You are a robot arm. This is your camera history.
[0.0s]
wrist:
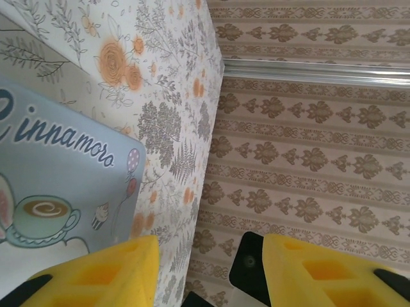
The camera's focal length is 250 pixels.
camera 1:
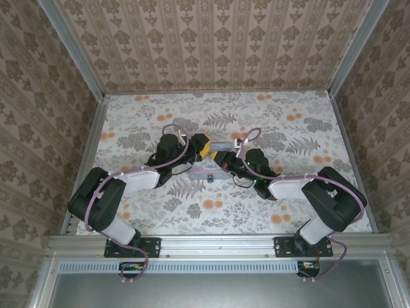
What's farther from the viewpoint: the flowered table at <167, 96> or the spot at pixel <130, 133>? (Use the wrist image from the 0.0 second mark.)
flowered table at <167, 96>
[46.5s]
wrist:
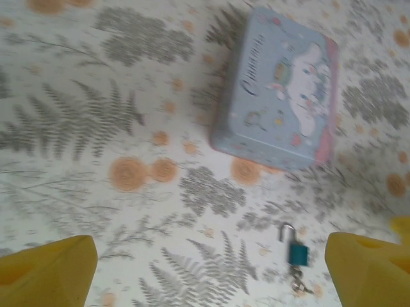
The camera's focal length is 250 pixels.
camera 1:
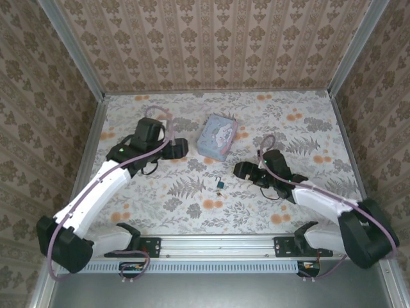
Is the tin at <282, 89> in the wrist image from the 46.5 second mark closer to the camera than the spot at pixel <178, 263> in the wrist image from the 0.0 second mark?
yes
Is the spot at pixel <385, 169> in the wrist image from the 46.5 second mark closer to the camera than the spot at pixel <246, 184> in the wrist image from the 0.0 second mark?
yes
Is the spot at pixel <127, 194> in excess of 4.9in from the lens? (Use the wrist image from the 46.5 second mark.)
yes
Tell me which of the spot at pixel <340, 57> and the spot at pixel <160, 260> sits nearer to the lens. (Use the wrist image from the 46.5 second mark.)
spot at pixel <160, 260>
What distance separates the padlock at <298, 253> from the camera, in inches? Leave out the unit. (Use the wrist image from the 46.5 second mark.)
12.2
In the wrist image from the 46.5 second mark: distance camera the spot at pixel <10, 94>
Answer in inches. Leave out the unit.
10.6
